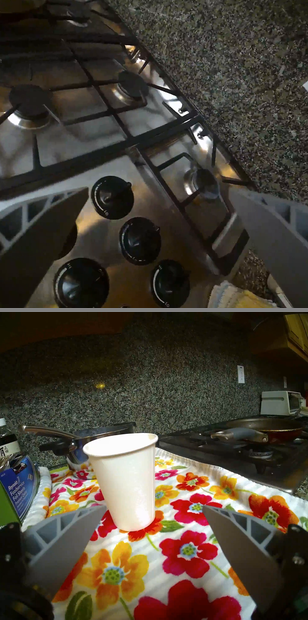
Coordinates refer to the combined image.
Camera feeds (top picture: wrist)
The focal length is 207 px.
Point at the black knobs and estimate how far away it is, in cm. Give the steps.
Position in the image: (125, 236)
Edges: (140, 217), (140, 265)
Size in pixels = 265 - 217 = 48 px
True size ≈ 6.8 cm
Distance = focal length · true size / size in pixels = 207 · 6.8 / 48 = 29.3 cm
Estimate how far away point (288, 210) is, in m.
0.075
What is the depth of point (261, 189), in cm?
54.6
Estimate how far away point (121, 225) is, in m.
0.297
